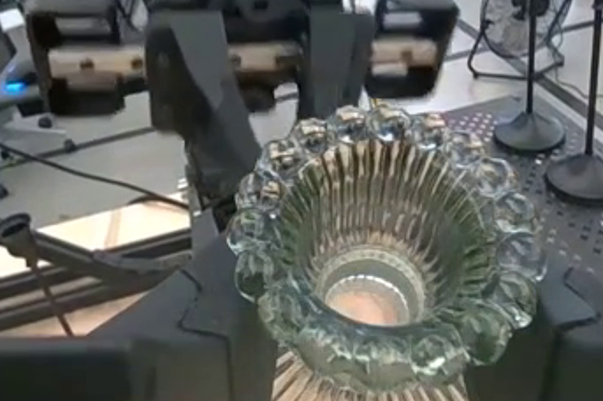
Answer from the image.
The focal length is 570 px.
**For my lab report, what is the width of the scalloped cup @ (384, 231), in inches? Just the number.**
1.6

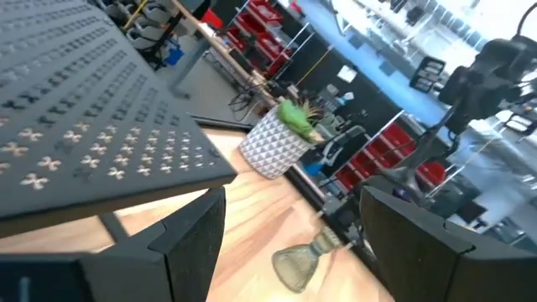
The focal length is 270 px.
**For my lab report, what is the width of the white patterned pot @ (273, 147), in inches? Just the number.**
4.8

